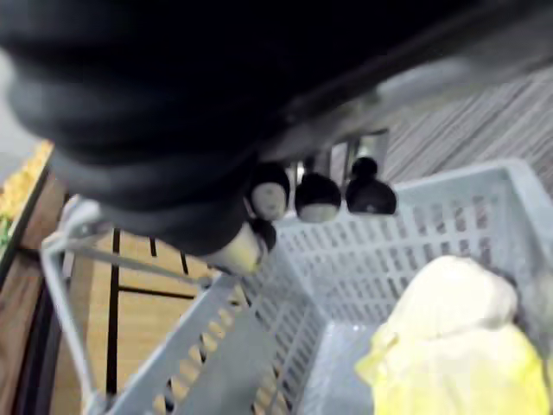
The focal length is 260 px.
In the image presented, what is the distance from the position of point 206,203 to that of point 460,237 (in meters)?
0.24

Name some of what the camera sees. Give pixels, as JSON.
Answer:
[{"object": "yellow vegetable", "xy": [458, 347]}]

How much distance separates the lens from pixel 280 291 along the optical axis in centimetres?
31.6

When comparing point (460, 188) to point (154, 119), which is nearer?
point (154, 119)

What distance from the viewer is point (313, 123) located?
76mm

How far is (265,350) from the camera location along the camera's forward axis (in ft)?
0.92

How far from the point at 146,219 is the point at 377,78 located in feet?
0.22

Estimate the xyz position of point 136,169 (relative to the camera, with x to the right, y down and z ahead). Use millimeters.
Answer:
(-29, -11, 56)

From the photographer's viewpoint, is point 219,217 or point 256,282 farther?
point 256,282

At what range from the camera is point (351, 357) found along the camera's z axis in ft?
1.04

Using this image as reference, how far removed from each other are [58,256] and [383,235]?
0.27m

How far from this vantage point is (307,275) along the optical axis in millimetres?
337

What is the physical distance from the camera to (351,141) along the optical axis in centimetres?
12.2

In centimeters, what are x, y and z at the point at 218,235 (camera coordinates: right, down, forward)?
(-1.6, 0.6, 8.1)

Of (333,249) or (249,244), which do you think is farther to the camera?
(333,249)

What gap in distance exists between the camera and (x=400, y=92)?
0.219 feet

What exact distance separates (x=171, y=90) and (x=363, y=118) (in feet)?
0.18

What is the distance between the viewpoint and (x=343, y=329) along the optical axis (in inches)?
13.83
